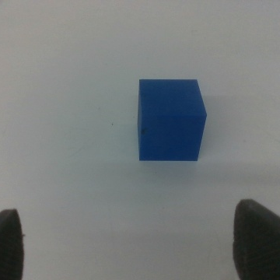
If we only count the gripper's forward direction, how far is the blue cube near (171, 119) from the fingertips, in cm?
14.4 cm
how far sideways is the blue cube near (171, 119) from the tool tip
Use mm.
34 mm to the right
